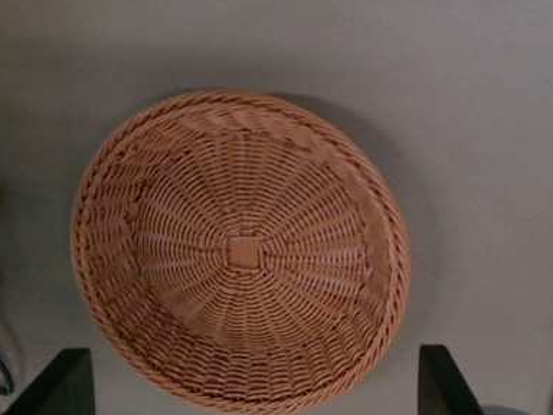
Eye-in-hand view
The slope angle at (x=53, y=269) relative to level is 0°.
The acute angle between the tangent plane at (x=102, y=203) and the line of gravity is 27°.
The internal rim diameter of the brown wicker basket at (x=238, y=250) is 10.8 in.
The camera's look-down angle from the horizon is 66°.
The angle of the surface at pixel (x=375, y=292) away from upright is 27°.
